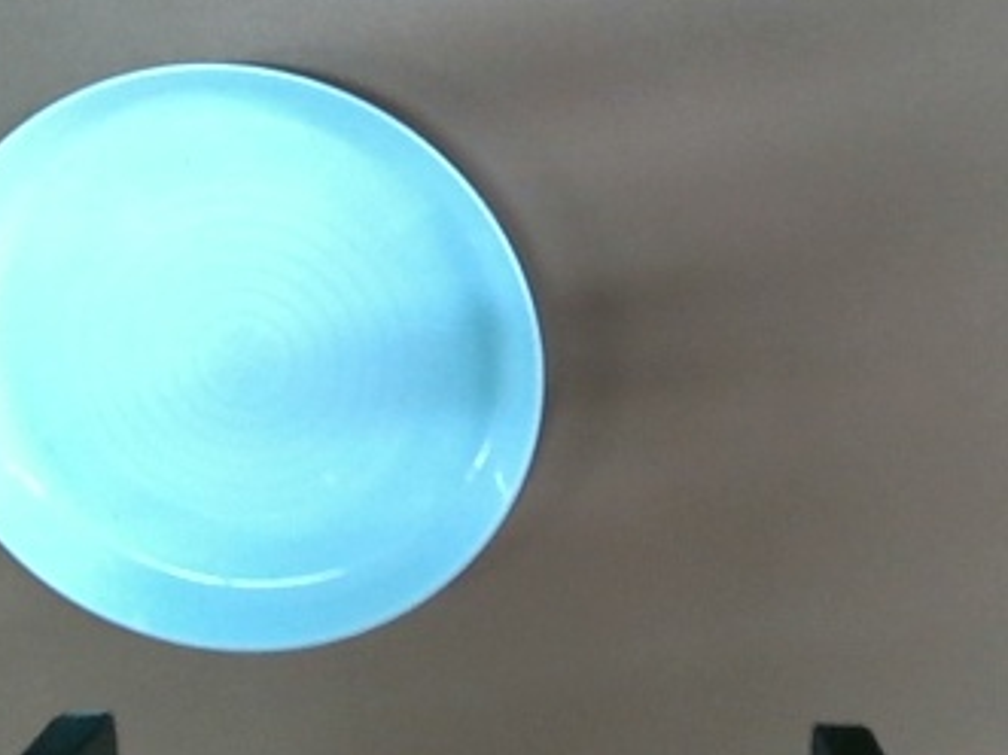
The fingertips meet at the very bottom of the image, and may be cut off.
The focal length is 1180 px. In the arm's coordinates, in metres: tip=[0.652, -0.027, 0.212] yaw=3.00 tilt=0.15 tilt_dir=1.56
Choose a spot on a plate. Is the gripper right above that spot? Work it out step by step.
Plate: pixel (229, 351)
Going straight down, the gripper lands at: (497, 346)
Gap right in the picture: about -0.083 m
Gap up in the picture: about -0.002 m
Picture right, in the arm's axes = (cos(yaw), sin(yaw)) = (cos(3.00), sin(3.00)) = (-0.990, 0.141)
Picture up, in the arm's axes = (-sin(yaw), cos(yaw)) = (-0.141, -0.990)
Move = gap right * picture right + gap up * picture up = -0.083 * (-0.990, 0.141) + (-0.002) * (-0.141, -0.990) = (0.082, -0.010) m
Target = tip + move = (0.652, -0.027) + (0.082, -0.010) = (0.734, -0.037) m
Distance to move = sqrt(0.082^2 + (-0.010)^2) = 0.083 m
Lined up (within 0.02 m)? 0.083 >= 0.02, so no
